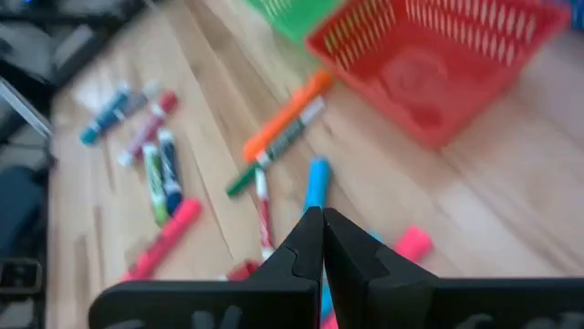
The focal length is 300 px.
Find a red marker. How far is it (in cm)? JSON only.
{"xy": [165, 106], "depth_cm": 40.8}
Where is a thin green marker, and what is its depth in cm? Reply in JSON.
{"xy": [290, 133], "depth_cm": 29.5}
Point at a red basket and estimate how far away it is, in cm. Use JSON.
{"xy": [429, 55], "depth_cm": 26.5}
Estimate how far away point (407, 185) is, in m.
0.233
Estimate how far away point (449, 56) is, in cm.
25.5
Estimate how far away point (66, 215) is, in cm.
43.8
